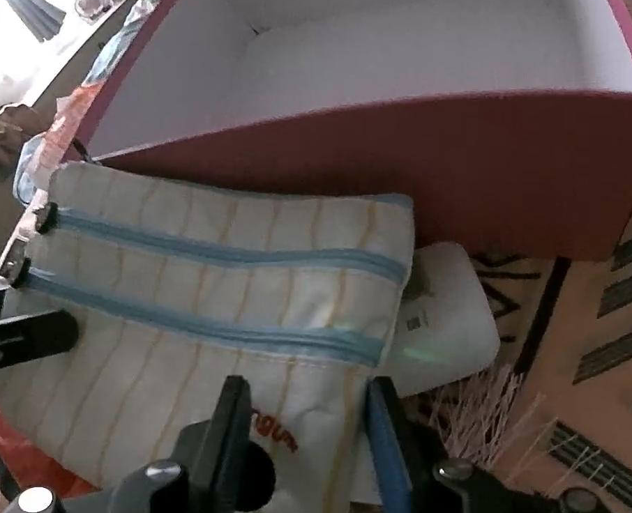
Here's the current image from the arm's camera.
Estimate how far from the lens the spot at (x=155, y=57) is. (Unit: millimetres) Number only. 273
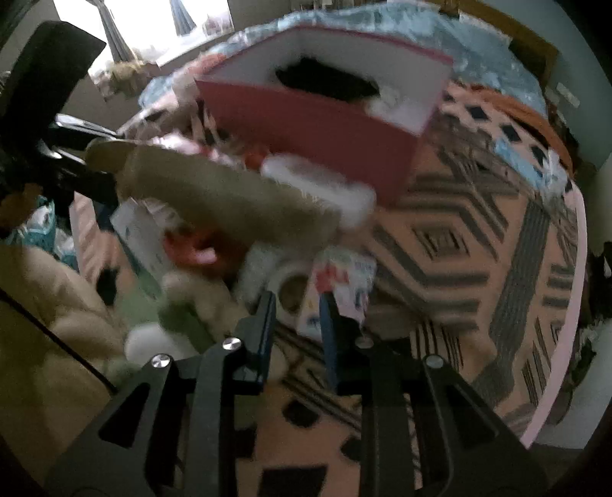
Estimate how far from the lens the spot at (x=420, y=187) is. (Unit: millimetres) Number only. 229
